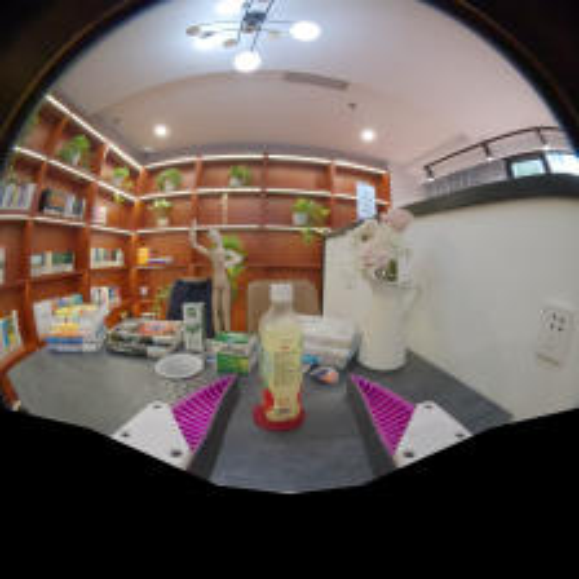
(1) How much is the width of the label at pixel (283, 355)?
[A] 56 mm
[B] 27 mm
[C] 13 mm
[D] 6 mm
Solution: A
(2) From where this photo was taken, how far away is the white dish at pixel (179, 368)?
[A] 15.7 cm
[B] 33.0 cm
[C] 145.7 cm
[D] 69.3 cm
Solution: B
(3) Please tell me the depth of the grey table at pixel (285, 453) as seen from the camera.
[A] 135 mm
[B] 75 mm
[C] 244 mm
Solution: C
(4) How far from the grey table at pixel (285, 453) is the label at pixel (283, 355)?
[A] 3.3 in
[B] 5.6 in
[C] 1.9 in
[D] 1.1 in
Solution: B
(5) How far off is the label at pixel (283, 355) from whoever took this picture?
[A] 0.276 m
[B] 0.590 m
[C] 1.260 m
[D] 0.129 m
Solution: A
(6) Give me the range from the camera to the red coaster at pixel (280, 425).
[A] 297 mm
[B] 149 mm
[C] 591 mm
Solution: A
